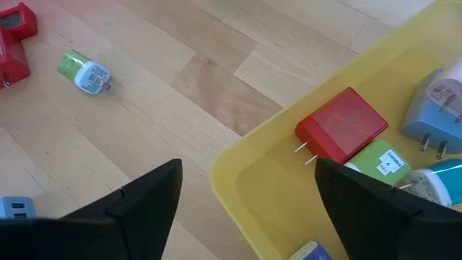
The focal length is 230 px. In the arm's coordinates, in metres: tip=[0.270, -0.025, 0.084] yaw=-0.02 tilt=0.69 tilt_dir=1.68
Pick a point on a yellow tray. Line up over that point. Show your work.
Yellow tray: at (289, 154)
Spot straight below the gripper: (255, 187)
Error right in the image ≈ 0.030 m
Error up in the image ≈ 0.029 m
Image right, in the arm's axes = (cos(yaw), sin(yaw)) = (cos(-0.02), sin(-0.02)) = (1.000, -0.020)
Image up, in the arm's axes = (-sin(yaw), cos(yaw)) = (0.020, 1.000)
Move = error right * image right + error up * image up = 0.030 * (1.000, -0.020) + 0.029 * (0.020, 1.000) = (0.031, 0.028) m
Target = tip + move = (0.270, -0.025) + (0.031, 0.028) = (0.301, 0.003) m
Distance to move = sqrt(0.031^2 + 0.028^2) = 0.042 m
Lined up before moving (within 0.02 m)? 0.042 >= 0.02, so no
